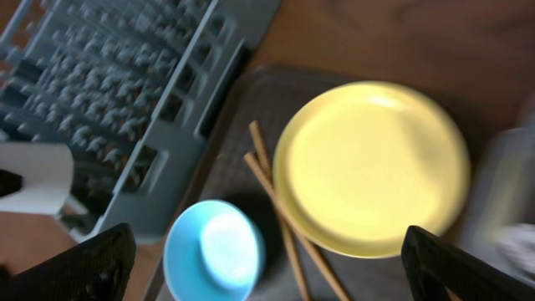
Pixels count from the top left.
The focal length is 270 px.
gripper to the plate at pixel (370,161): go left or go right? Right
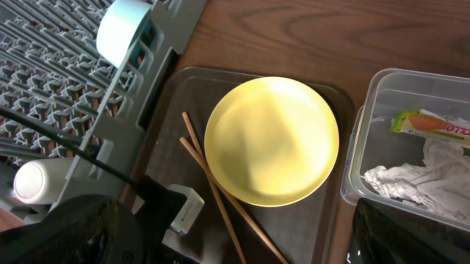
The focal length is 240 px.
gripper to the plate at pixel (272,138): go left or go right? Right
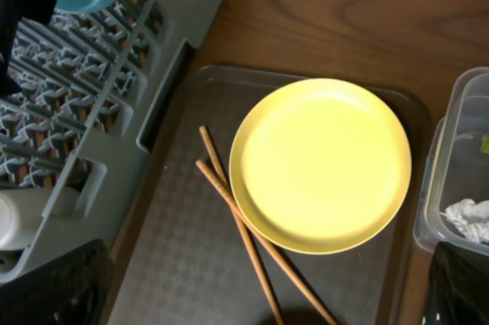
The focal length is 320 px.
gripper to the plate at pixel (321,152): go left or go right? Right
